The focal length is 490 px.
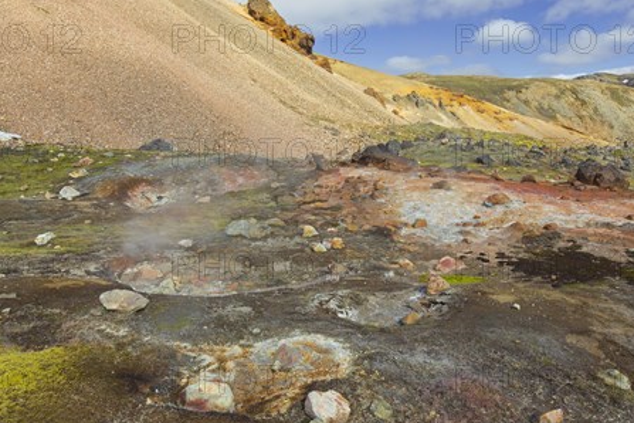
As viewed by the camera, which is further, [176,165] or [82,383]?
[176,165]

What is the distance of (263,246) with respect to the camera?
1083cm

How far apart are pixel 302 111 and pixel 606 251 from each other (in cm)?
2983

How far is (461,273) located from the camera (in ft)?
32.1

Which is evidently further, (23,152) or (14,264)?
(23,152)

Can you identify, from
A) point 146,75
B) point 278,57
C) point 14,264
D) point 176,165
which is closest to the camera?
point 14,264

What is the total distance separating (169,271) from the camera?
8853 millimetres

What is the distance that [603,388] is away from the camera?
19.2 feet

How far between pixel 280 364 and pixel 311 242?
5.55m

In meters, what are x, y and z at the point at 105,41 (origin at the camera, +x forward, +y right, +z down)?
(29.84, -13.14, -10.54)

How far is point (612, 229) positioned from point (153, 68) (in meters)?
26.3

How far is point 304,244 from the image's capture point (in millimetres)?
10998

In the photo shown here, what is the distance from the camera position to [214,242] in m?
10.9

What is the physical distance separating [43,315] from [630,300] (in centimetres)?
933

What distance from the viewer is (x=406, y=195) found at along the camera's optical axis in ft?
48.9

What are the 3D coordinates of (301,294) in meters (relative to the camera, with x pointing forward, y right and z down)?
(8.11, -0.26, 1.36)

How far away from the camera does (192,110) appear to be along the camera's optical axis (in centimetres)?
2839

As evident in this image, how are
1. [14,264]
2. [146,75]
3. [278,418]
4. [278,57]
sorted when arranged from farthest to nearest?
[278,57]
[146,75]
[14,264]
[278,418]

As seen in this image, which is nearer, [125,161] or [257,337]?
[257,337]

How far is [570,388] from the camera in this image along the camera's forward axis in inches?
228

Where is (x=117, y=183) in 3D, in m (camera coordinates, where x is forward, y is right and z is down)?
(14.52, -5.97, -0.83)

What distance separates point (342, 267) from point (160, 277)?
11.4ft

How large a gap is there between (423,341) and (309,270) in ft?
11.2
